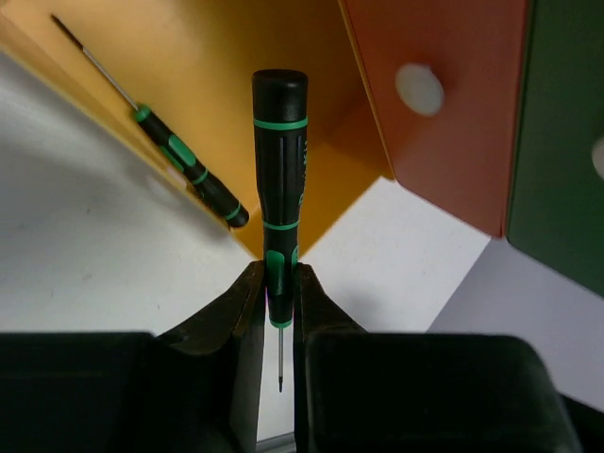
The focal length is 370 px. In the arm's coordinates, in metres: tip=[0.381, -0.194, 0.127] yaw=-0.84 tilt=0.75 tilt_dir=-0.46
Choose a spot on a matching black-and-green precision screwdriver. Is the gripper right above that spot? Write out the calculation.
Matching black-and-green precision screwdriver: at (189, 168)
Spot straight below the gripper: (163, 174)
Offset right in the picture ≈ 0.009 m
Offset up in the picture ≈ 0.007 m
Picture right, in the arm's axes = (cos(yaw), sin(yaw)) = (cos(-0.84), sin(-0.84)) = (0.667, -0.745)
Picture up, in the arm's axes = (-sin(yaw), cos(yaw)) = (0.745, 0.667)
Move = offset right * picture right + offset up * picture up = 0.009 * (0.667, -0.745) + 0.007 * (0.745, 0.667) = (0.011, -0.002) m
Target = tip + move = (0.381, -0.194) + (0.011, -0.002) = (0.392, -0.196) m
Length of the move = sqrt(0.011^2 + (-0.002)^2) = 0.011 m
Lined up (within 0.02 m)? 0.011 < 0.02, so yes
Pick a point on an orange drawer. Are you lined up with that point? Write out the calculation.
Orange drawer: at (453, 151)
Spot straight below the gripper: (163, 174)
Offset right in the picture ≈ 0.085 m
Offset up in the picture ≈ 0.032 m
Picture right, in the arm's axes = (cos(yaw), sin(yaw)) = (cos(-0.84), sin(-0.84)) = (0.667, -0.745)
Picture up, in the arm's axes = (-sin(yaw), cos(yaw)) = (0.745, 0.667)
Move = offset right * picture right + offset up * picture up = 0.085 * (0.667, -0.745) + 0.032 * (0.745, 0.667) = (0.081, -0.042) m
Target = tip + move = (0.381, -0.194) + (0.081, -0.042) = (0.462, -0.236) m
Length of the move = sqrt(0.081^2 + (-0.042)^2) = 0.091 m
Lined up (within 0.02 m)? 0.091 >= 0.02, so no
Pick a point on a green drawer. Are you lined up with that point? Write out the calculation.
Green drawer: at (557, 132)
Spot straight below the gripper: (163, 174)
Offset right in the picture ≈ 0.068 m
Offset up in the picture ≈ 0.058 m
Picture right, in the arm's axes = (cos(yaw), sin(yaw)) = (cos(-0.84), sin(-0.84)) = (0.667, -0.745)
Picture up, in the arm's axes = (-sin(yaw), cos(yaw)) = (0.745, 0.667)
Move = offset right * picture right + offset up * picture up = 0.068 * (0.667, -0.745) + 0.058 * (0.745, 0.667) = (0.089, -0.012) m
Target = tip + move = (0.381, -0.194) + (0.089, -0.012) = (0.470, -0.206) m
Length of the move = sqrt(0.089^2 + (-0.012)^2) = 0.090 m
Lined up (within 0.02 m)? 0.090 >= 0.02, so no
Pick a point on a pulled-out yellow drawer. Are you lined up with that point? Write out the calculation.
Pulled-out yellow drawer: at (217, 57)
Spot straight below the gripper: (163, 174)
Offset right in the picture ≈ 0.041 m
Offset up in the picture ≈ 0.060 m
Picture right, in the arm's axes = (cos(yaw), sin(yaw)) = (cos(-0.84), sin(-0.84)) = (0.667, -0.745)
Picture up, in the arm's axes = (-sin(yaw), cos(yaw)) = (0.745, 0.667)
Move = offset right * picture right + offset up * picture up = 0.041 * (0.667, -0.745) + 0.060 * (0.745, 0.667) = (0.072, 0.009) m
Target = tip + move = (0.381, -0.194) + (0.072, 0.009) = (0.453, -0.185) m
Length of the move = sqrt(0.072^2 + 0.009^2) = 0.073 m
Lined up (within 0.02 m)? 0.073 >= 0.02, so no
